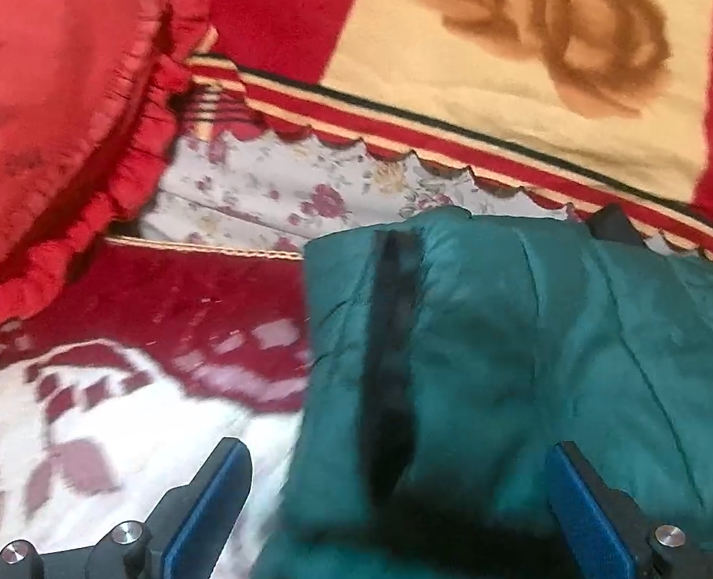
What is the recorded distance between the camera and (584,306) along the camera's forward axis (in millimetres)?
150

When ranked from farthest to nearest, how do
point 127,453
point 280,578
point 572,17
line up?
point 572,17 > point 127,453 > point 280,578

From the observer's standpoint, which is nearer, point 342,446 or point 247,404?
point 342,446

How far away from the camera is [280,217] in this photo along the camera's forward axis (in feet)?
1.019

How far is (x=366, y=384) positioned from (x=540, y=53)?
0.819 ft

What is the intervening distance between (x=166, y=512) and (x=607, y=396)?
0.433 feet

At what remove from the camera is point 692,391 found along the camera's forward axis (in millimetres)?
114

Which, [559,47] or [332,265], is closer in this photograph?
[332,265]

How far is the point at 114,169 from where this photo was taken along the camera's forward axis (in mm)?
303

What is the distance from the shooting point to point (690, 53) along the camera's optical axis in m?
0.220

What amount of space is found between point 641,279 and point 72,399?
0.320 m

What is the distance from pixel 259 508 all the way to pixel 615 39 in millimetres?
360

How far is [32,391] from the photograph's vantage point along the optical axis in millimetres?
240

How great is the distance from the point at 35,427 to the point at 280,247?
0.217 m

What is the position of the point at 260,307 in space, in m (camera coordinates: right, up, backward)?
(-0.063, -0.011, -0.281)

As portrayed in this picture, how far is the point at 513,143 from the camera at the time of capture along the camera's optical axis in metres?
0.261

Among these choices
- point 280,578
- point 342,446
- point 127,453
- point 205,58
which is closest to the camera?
point 280,578

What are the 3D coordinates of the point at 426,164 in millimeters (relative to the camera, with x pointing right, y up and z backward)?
(44, 83, -277)

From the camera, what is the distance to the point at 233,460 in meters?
0.100

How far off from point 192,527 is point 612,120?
30.9 centimetres

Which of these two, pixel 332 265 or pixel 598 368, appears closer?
pixel 598 368

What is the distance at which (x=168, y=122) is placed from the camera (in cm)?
29.8

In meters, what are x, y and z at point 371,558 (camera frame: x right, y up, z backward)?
(0.003, -0.084, -0.119)
